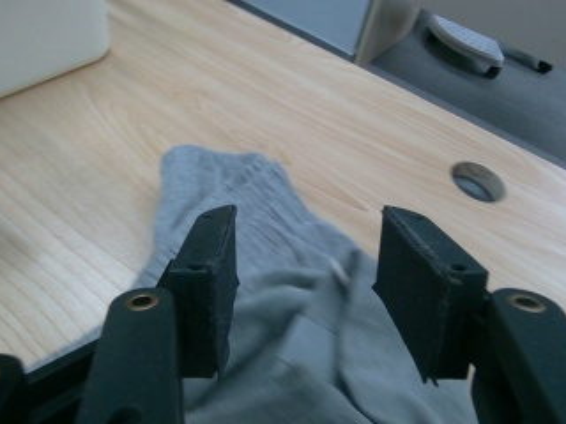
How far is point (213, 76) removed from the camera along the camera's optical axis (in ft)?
1.23

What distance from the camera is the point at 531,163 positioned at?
0.38 metres

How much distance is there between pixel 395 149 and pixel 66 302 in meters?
0.28

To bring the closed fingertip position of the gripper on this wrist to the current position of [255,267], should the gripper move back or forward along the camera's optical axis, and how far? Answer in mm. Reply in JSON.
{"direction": "forward", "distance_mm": 132}

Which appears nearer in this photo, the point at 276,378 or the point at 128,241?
the point at 276,378

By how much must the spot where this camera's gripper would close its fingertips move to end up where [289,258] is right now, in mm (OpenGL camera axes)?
(-3, -24, -139)

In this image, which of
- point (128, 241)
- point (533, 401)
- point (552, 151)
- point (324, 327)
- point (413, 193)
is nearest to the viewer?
point (533, 401)

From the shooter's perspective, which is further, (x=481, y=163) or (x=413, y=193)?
(x=481, y=163)

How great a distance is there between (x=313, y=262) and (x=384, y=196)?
0.10m

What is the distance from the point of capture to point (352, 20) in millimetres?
1457

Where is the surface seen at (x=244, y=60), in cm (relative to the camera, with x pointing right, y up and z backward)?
(-4.0, 15.9, -40.3)

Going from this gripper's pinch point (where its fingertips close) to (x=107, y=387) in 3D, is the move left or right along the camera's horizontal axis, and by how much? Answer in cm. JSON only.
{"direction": "left", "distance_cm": 2.9}

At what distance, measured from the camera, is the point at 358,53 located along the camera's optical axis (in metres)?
1.53

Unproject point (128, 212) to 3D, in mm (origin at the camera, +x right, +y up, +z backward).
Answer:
(-105, -1, -258)

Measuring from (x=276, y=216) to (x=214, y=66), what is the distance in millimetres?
203

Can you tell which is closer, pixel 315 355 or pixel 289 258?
pixel 315 355

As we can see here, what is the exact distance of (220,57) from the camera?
0.40 meters

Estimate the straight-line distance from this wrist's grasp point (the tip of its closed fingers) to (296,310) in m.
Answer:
0.12

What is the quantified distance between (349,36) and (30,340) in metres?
1.56

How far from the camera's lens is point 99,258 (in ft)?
0.77

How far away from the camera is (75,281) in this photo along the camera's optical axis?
0.22m

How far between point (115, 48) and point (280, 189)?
242 mm

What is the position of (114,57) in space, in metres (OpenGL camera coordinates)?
(-0.165, 0.151, -0.369)

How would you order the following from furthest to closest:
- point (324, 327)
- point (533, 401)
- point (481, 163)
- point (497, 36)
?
point (497, 36) > point (481, 163) > point (324, 327) > point (533, 401)

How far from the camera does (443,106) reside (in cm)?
153.6

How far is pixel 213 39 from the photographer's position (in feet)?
1.38

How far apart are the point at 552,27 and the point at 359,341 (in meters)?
1.35
